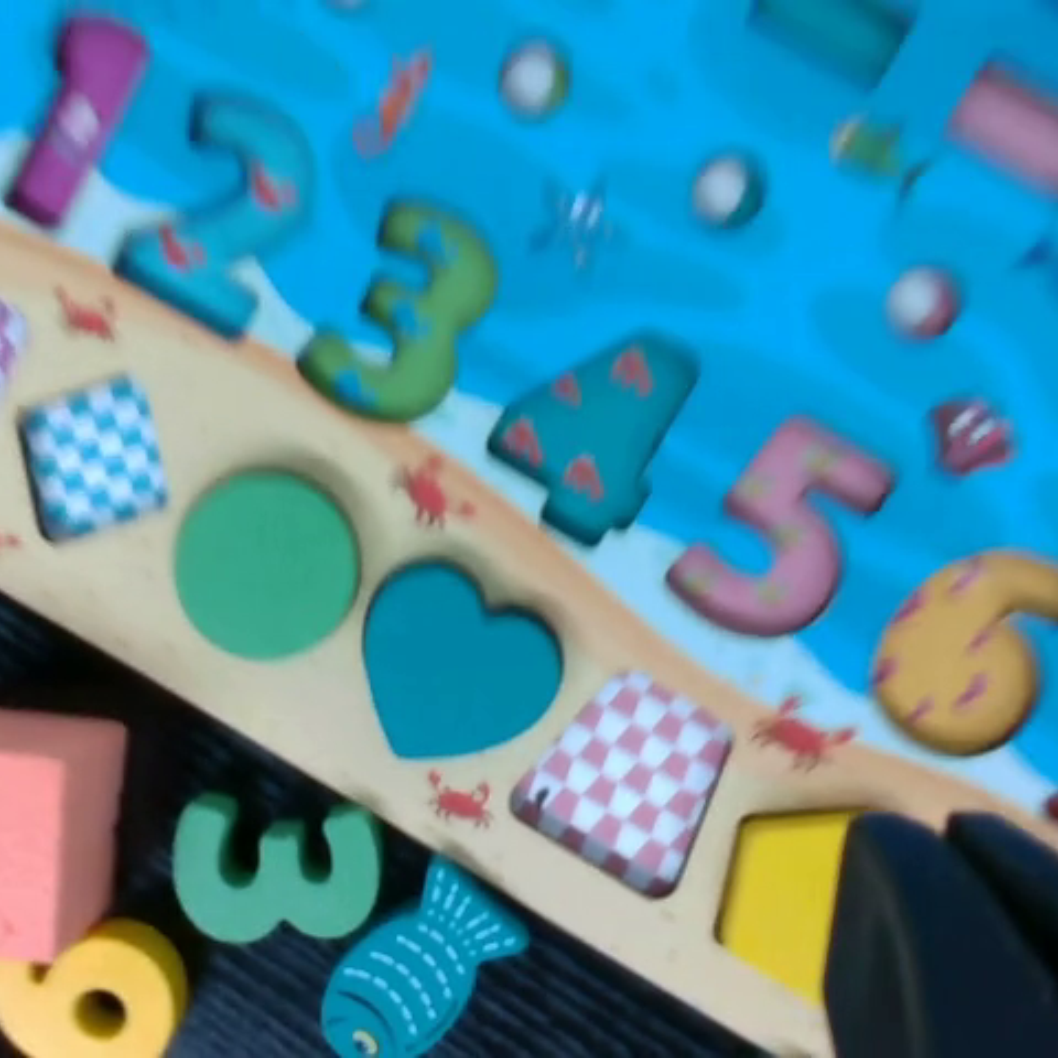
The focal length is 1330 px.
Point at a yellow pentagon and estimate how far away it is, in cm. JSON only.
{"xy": [781, 891], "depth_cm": 23.9}
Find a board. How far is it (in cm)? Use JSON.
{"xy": [671, 287], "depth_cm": 24.0}
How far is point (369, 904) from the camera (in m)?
0.248
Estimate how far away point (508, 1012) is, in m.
0.259
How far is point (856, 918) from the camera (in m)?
0.108
